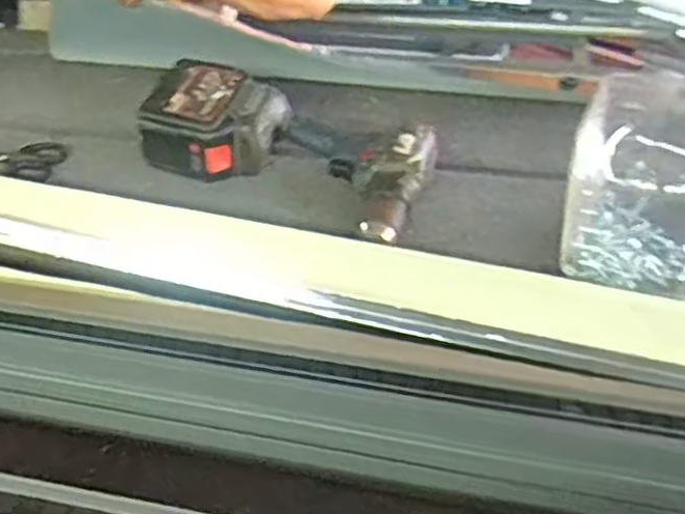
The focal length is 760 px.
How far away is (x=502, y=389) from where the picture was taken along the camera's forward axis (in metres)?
0.49

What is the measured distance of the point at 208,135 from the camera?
2.537 ft

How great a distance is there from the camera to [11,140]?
866 mm

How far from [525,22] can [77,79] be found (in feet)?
4.28

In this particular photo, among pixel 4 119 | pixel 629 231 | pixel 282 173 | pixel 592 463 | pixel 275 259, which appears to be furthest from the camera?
pixel 4 119

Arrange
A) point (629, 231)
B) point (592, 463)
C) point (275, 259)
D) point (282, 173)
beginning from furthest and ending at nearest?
1. point (282, 173)
2. point (629, 231)
3. point (275, 259)
4. point (592, 463)

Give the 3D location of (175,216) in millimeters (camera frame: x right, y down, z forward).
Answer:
(-160, -39, 708)

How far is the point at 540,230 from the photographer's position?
29.66 inches

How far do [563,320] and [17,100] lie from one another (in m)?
0.72

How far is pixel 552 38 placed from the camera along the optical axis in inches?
78.70

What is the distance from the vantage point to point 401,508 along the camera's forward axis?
0.54m

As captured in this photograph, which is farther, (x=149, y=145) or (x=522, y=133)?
(x=522, y=133)

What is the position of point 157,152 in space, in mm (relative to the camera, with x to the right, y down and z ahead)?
(-204, -114, 813)

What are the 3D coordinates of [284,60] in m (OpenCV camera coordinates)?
(-0.080, -0.254, 0.999)

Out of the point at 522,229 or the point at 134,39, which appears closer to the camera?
the point at 522,229

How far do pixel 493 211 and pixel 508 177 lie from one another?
0.06m

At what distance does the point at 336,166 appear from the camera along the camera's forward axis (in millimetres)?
782

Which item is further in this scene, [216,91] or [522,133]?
[522,133]

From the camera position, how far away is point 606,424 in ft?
1.55

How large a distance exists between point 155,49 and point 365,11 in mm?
956

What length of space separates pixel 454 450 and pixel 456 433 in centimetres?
1.5

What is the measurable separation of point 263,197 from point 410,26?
1.17 metres

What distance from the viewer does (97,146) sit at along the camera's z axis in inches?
34.11
